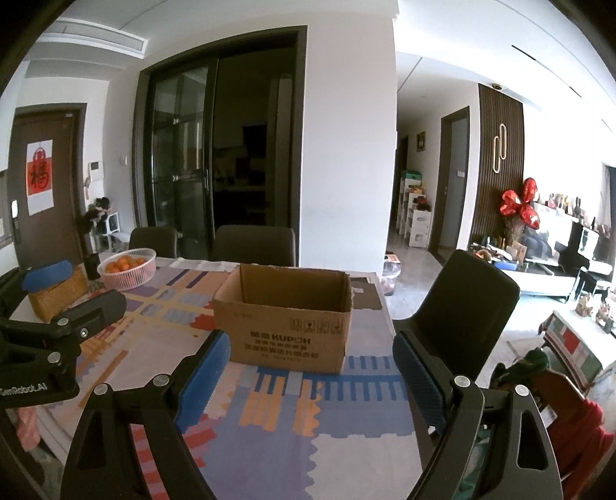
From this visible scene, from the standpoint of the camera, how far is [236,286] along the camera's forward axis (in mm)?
480

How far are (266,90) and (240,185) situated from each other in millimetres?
799

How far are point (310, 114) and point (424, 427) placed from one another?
5.222 feet

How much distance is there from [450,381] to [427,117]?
440.3 cm

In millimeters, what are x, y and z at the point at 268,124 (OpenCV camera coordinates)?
(-321, -1050, 1538)

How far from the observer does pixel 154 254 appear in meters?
0.758

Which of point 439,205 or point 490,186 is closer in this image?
point 490,186

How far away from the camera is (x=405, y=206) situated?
385.2cm

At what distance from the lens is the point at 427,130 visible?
10.645 ft

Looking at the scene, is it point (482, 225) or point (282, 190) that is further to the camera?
point (482, 225)

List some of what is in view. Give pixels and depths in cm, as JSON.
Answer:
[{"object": "open brown cardboard box", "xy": [284, 327], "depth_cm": 37.1}]

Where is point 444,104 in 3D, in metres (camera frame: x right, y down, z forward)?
(1.890, -2.287, 2.411)

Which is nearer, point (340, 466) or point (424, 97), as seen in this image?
point (340, 466)

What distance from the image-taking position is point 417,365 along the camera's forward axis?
8.8cm

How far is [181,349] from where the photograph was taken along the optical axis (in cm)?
44.1

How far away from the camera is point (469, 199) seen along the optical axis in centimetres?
213.2

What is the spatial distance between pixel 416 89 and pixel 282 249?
2.986m

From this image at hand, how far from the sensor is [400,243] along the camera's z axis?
371.9 centimetres
